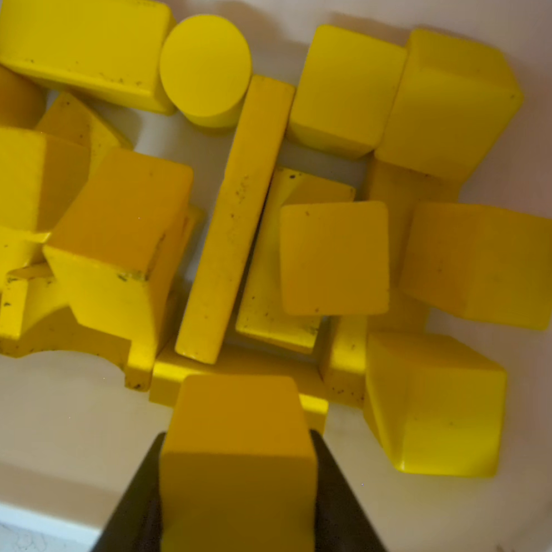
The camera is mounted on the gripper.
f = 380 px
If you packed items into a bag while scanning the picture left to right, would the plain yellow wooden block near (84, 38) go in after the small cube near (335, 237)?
no
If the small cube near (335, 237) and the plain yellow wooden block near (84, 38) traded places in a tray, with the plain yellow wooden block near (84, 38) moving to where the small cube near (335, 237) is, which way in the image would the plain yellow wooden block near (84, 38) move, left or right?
right
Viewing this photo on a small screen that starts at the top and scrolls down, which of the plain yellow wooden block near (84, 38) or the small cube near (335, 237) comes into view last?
the small cube
